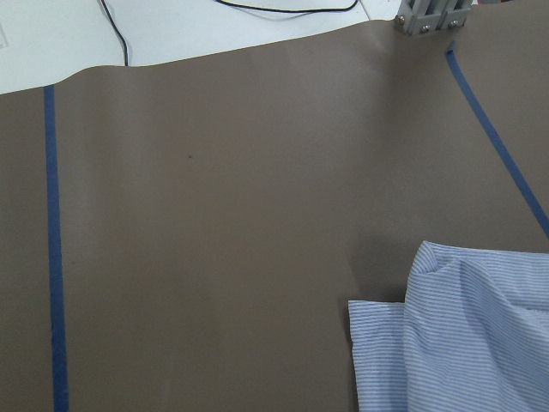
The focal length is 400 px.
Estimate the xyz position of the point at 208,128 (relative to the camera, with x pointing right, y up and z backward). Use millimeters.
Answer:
(-61, 74, -371)

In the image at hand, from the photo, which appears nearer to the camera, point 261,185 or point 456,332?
point 456,332

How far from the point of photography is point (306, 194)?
1.126 ft

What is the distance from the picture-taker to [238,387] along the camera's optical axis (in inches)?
10.96

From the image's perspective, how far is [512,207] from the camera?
34.1 centimetres

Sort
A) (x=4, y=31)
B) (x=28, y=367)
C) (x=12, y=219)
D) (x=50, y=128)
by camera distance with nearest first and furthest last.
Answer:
1. (x=28, y=367)
2. (x=12, y=219)
3. (x=50, y=128)
4. (x=4, y=31)

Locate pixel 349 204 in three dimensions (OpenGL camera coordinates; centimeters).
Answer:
(6.3, 0.3, -34.0)

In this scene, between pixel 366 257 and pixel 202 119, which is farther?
pixel 202 119

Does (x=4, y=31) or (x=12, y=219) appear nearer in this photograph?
(x=12, y=219)

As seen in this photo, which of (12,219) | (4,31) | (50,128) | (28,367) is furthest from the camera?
(4,31)

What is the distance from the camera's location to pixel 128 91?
0.39m

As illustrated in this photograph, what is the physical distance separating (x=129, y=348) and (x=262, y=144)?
0.655 ft

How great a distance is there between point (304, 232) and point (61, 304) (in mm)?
195

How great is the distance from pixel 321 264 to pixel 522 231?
6.78 inches

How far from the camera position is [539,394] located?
27.4 cm

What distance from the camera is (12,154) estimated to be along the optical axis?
14.02 inches

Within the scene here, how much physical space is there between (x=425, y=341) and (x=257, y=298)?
5.01 inches

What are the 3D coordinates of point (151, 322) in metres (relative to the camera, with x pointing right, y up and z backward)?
(-0.092, -0.085, -0.296)

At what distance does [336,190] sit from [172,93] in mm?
185

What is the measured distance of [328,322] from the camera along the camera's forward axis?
29.8 centimetres

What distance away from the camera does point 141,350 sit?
28.8 centimetres

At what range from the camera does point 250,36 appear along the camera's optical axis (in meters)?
0.57

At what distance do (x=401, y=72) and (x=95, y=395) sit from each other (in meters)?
0.39
